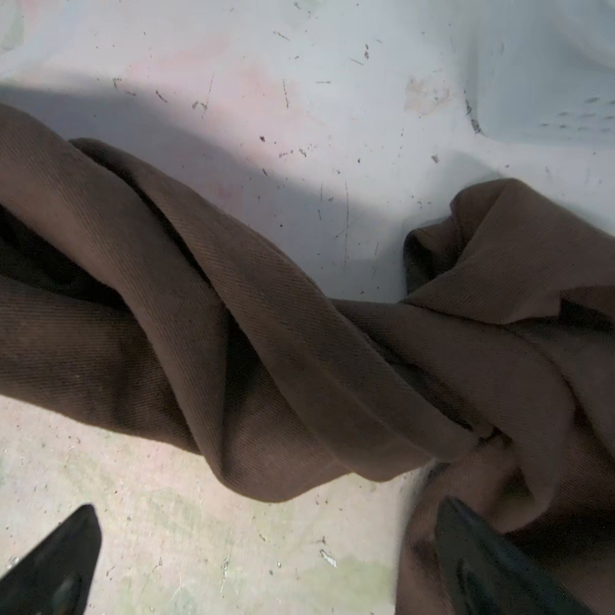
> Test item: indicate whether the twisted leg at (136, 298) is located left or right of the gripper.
Left.
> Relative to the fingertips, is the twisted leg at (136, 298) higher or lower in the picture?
Higher.
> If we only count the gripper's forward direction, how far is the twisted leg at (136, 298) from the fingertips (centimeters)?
Roughly 6.5cm.
